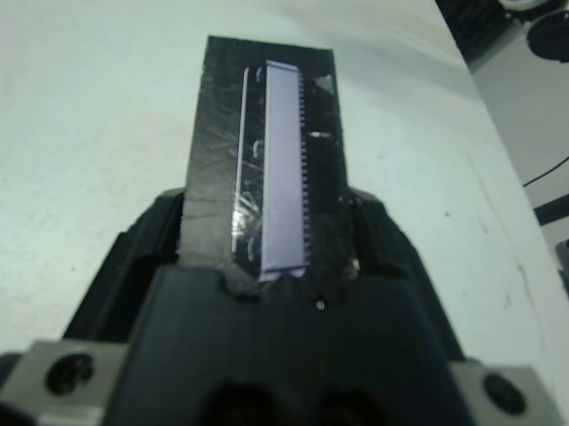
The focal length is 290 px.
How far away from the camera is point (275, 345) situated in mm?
46

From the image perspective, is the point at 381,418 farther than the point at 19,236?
No

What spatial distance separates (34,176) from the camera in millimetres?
114

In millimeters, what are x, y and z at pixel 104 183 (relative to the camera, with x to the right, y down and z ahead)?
(-80, -13, 124)

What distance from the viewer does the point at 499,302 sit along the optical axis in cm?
18.1

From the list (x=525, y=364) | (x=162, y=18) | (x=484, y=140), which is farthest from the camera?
(x=484, y=140)

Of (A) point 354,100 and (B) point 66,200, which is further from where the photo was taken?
(A) point 354,100

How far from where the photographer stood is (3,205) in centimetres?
10.4

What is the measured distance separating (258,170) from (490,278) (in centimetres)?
17.6

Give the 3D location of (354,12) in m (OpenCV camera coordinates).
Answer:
(0.077, -0.222, 0.328)

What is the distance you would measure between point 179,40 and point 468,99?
291 millimetres

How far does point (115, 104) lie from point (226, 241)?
116mm

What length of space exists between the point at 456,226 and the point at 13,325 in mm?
237

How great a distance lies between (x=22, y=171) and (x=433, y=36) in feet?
1.48

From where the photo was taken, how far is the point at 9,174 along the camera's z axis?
11.0 centimetres

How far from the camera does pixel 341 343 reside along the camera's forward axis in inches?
1.88

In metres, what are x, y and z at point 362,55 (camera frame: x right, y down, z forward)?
(0.073, -0.149, 0.280)

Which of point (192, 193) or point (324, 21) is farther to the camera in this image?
point (324, 21)

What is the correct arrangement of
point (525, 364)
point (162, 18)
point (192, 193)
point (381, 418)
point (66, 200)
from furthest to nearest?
point (162, 18) > point (525, 364) > point (66, 200) > point (192, 193) > point (381, 418)

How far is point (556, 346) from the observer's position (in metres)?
0.18

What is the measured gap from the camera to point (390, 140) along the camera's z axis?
8.87 inches

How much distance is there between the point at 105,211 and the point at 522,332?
0.775ft

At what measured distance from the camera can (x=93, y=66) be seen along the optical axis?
0.15m
